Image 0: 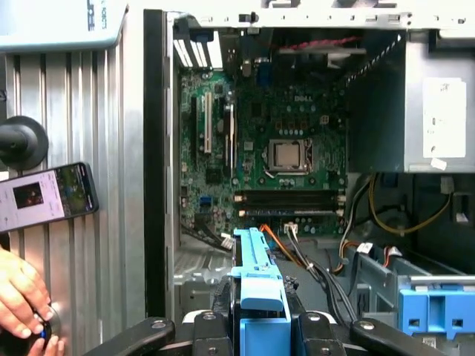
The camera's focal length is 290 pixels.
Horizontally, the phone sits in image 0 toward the left.
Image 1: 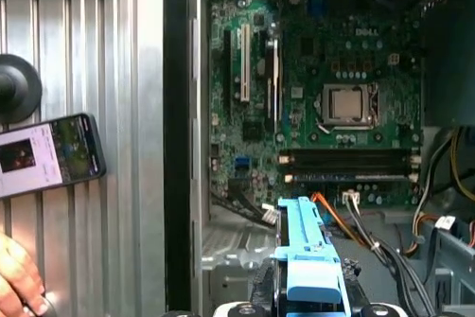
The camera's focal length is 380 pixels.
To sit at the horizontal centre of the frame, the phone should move right.
